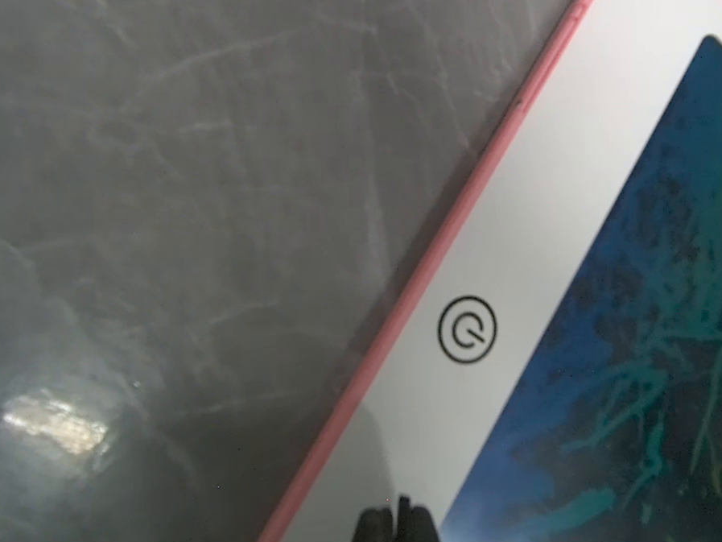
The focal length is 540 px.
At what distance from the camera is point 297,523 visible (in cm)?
10.7

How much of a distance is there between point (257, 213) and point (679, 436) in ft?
0.339

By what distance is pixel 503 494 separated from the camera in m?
0.113

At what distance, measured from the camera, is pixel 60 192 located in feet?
0.321

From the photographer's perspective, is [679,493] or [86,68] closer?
[86,68]

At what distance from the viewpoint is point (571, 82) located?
0.110m

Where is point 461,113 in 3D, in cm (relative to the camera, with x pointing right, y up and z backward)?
(2.1, 3.1, -10.8)

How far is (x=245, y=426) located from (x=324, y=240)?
0.035m

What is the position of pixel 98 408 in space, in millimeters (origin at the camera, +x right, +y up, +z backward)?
(-45, -22, -101)

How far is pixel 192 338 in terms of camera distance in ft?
0.337

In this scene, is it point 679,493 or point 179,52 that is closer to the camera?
point 179,52

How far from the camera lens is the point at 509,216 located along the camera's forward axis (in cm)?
11.0

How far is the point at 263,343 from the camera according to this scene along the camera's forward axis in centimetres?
10.5

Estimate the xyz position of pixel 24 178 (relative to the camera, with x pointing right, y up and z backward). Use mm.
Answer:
(-57, 15, -97)

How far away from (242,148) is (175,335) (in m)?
0.034

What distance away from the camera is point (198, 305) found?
0.103m

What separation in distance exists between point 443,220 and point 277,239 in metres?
0.033

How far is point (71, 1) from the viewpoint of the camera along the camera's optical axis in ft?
0.314

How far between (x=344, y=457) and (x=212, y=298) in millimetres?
38

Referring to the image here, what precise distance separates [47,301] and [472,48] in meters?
0.091
